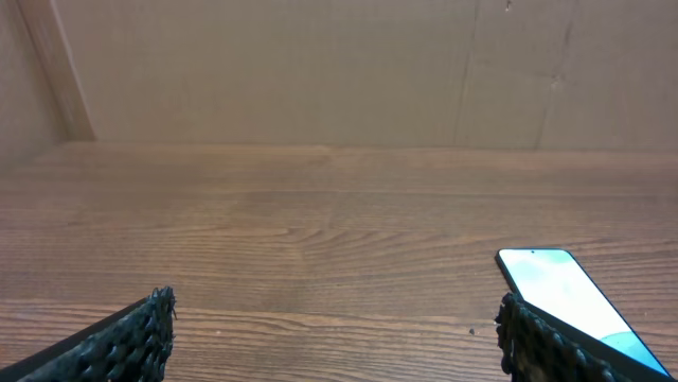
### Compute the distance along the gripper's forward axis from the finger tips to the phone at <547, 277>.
I'd say 7.2 in.

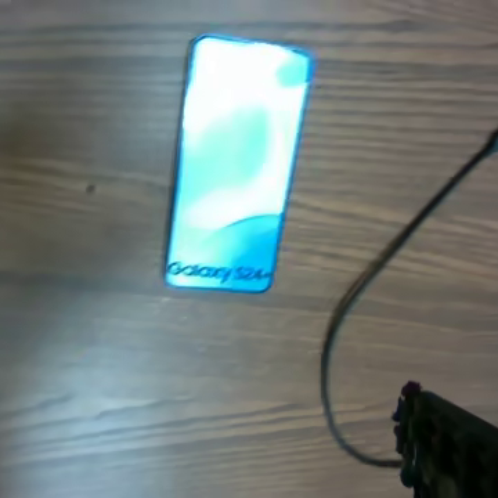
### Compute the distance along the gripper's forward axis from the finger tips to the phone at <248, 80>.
I'd say 8.4 in.

